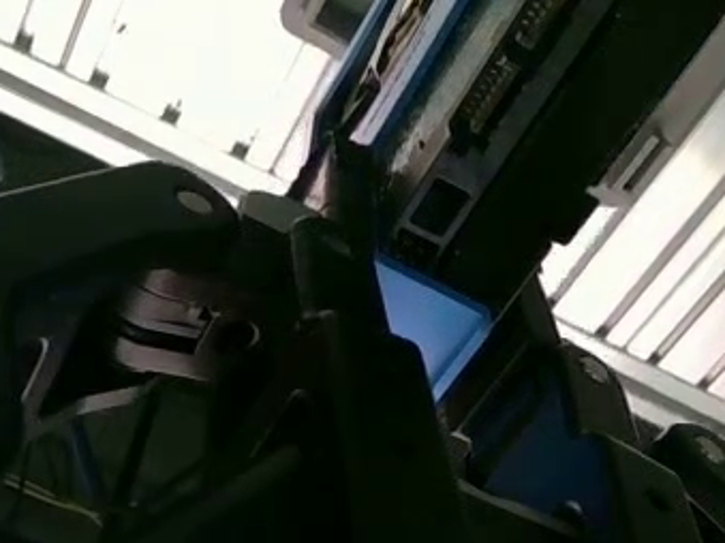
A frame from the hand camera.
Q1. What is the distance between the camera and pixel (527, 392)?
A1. Close to 126 millimetres.

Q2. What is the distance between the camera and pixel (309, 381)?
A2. Close to 89 millimetres.

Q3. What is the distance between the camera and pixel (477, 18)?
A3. Close to 130 millimetres.

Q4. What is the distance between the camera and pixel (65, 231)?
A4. Close to 92 millimetres.

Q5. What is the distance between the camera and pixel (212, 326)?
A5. Close to 109 millimetres.

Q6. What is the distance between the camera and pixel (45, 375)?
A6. Close to 94 millimetres.

